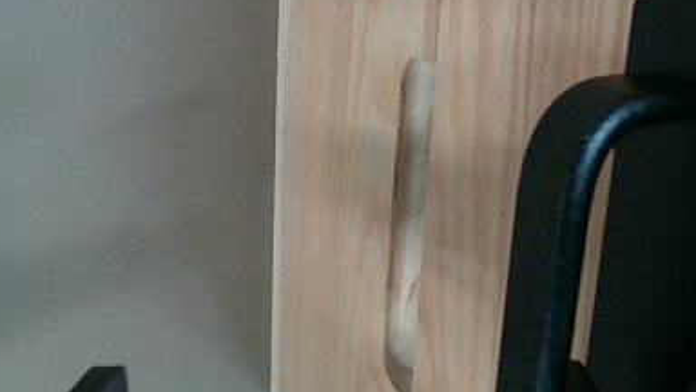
[request] side-to-side offset of the cut-out grip @ [414, 215] from fingertips
No need to be exact.
[reply] Right by 2 centimeters.
[request] Where is the long black bar handle @ [551, 269] left-right relative to the gripper fingers, and how far? No need to be exact.
[reply] Right by 4 centimeters.
[request] Homework: given the wrist camera view, must the robot's hand move up or down to point directly at the long black bar handle @ [551, 269]?
[reply] Up.
[request] Approach-axis distance from fingertips to the cut-out grip @ [414, 215], please. No need to be exact.
[reply] 8 centimeters.
